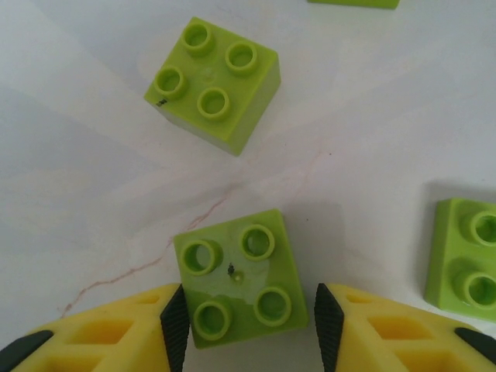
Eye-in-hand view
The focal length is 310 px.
1. For a grab at the centre of this view, which way should the robot correct to get the green brick seen at 460,287, left or right?
right
2. If crop_x is updated from the green brick seen at 460,287's center x to the lime green block seen at 242,286's center x, does the crop move toward the right or left?
left
